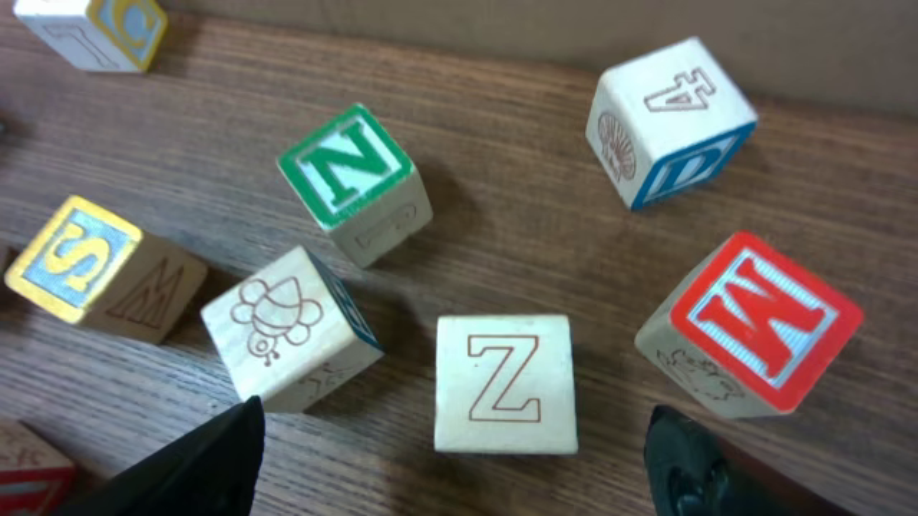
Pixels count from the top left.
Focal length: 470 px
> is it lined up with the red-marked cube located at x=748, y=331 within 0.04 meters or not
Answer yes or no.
No.
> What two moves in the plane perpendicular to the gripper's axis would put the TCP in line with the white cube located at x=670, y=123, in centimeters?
In the gripper's own frame, pointing the fingers straight at the white cube located at x=670, y=123 calls for a shift of 5.8 centimeters right and 5.2 centimeters up.
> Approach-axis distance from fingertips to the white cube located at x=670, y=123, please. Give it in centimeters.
Something like 5.6 centimeters.
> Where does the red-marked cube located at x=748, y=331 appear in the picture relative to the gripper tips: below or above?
The red-marked cube located at x=748, y=331 appears above the gripper tips in the picture.
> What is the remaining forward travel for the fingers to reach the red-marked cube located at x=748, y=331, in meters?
That'd be 0.013 meters.
